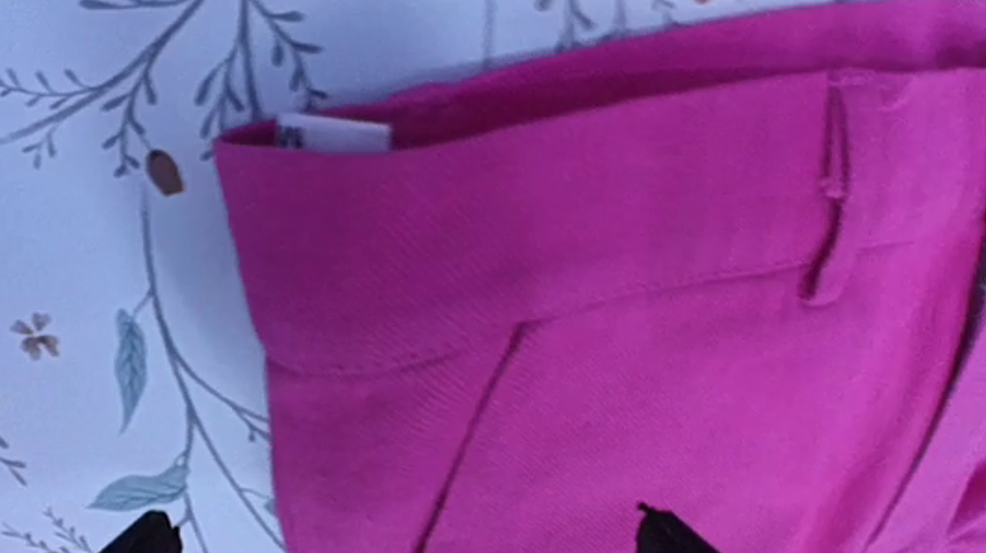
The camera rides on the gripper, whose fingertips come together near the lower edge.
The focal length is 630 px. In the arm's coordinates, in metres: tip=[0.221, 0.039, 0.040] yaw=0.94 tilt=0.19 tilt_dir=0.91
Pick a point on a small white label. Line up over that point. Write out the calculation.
Small white label: pixel (301, 132)
Spot straight below the gripper: (381, 433)
Gap right in the picture ≈ -0.009 m
Gap up in the picture ≈ 0.060 m
Picture right, in the arm's axes = (cos(yaw), sin(yaw)) = (cos(0.94), sin(0.94)) = (0.590, 0.808)
Picture up, in the arm's axes = (-sin(yaw), cos(yaw)) = (-0.808, 0.590)
Move = gap right × picture right + gap up × picture up = -0.009 × (0.590, 0.808) + 0.060 × (-0.808, 0.590) = (-0.054, 0.028) m
Target = tip + move = (0.221, 0.039) + (-0.054, 0.028) = (0.167, 0.067) m
Length of the move = √((-0.054)² + 0.028²) = 0.061 m
Lined up before the move (within 0.02 m)? 0.061 ≥ 0.02, so no
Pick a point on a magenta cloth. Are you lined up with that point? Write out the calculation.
Magenta cloth: pixel (663, 268)
Spot straight below the gripper: (381, 433)
Gap right in the picture ≈ 0.056 m
Gap up in the picture ≈ 0.031 m
Picture right, in the arm's axes = (cos(yaw), sin(yaw)) = (cos(0.94), sin(0.94)) = (0.590, 0.808)
Picture up, in the arm's axes = (-sin(yaw), cos(yaw)) = (-0.808, 0.590)
Move = gap right × picture right + gap up × picture up = 0.056 × (0.590, 0.808) + 0.031 × (-0.808, 0.590) = (0.008, 0.064) m
Target = tip + move = (0.221, 0.039) + (0.008, 0.064) = (0.229, 0.103) m
Length of the move = √(0.008² + 0.064²) = 0.064 m
Lined up (within 0.02 m)? 0.064 ≥ 0.02, so no
